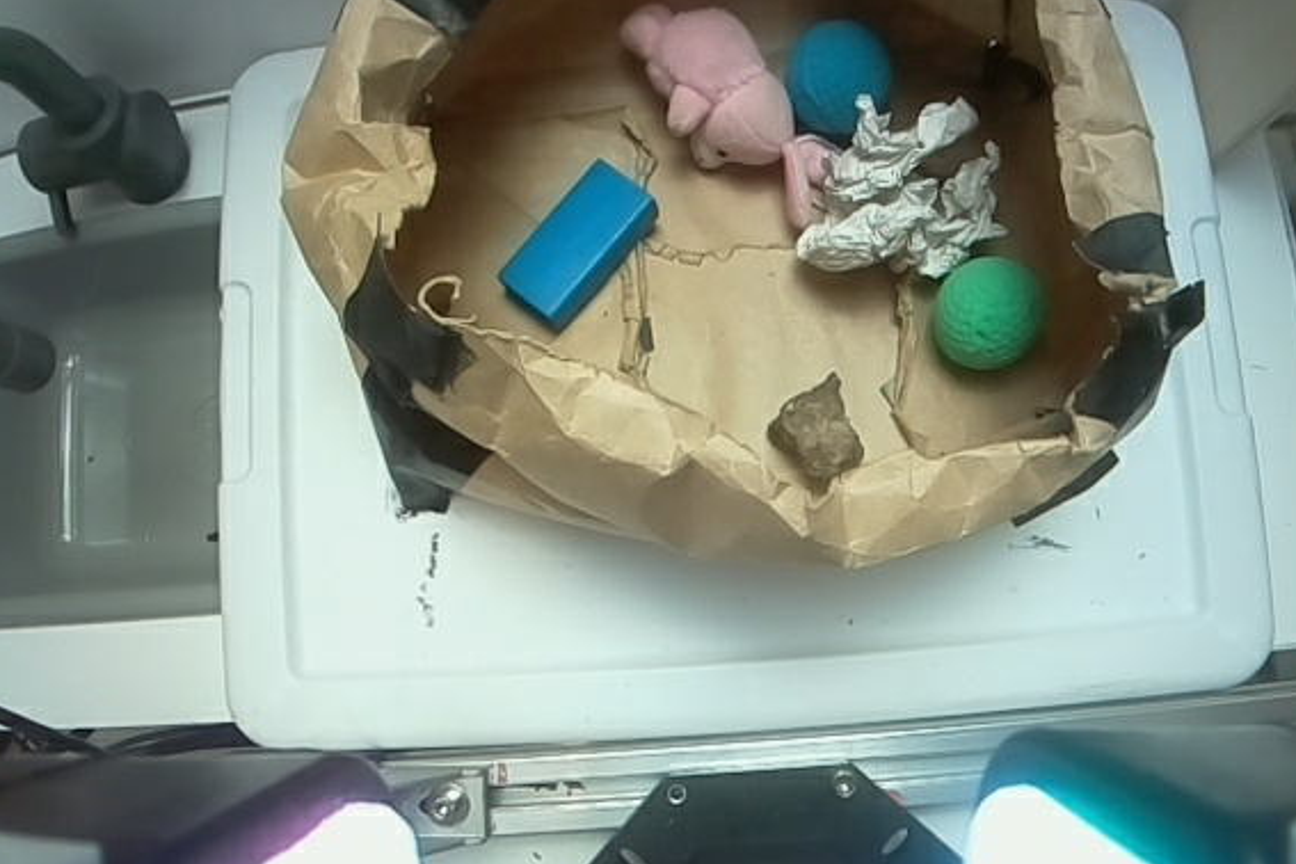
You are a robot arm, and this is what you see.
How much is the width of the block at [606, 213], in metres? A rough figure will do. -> The block at [606, 213]: about 0.03 metres.
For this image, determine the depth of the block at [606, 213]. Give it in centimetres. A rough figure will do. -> I'd say 28 centimetres.
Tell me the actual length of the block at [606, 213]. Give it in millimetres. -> It's about 63 millimetres long.
